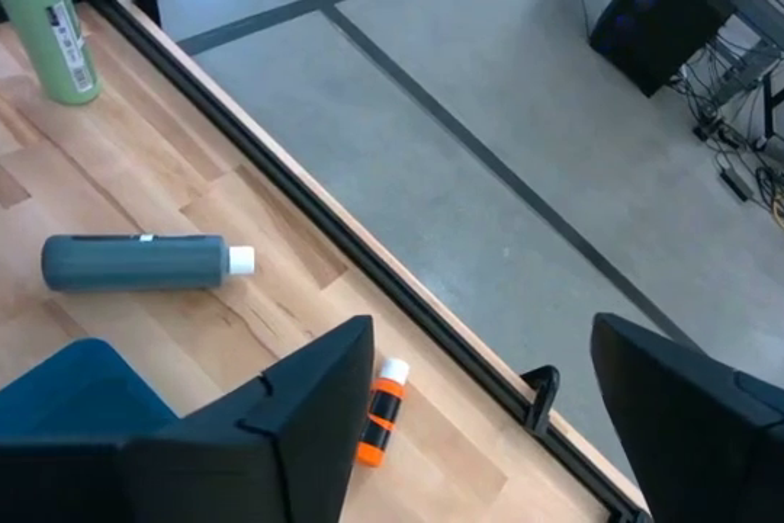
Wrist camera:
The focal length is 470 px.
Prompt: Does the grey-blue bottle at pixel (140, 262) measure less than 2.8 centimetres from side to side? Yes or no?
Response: no

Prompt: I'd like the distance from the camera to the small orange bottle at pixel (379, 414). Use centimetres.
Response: 44.1 centimetres

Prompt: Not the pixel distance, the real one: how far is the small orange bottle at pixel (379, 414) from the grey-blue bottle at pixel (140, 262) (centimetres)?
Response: 25.1 centimetres

